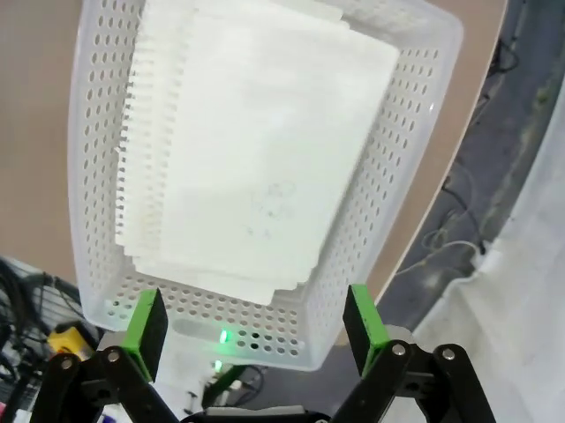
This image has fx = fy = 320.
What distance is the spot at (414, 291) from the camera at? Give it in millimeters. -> ~1395 mm
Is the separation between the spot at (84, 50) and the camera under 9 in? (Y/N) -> Y
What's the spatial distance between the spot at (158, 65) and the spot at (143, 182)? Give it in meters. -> ~0.093 m
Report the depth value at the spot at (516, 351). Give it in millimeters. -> ~886 mm
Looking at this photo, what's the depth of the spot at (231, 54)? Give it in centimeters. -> ~21.0 cm
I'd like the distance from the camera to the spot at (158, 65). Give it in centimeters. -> ~19.5 cm
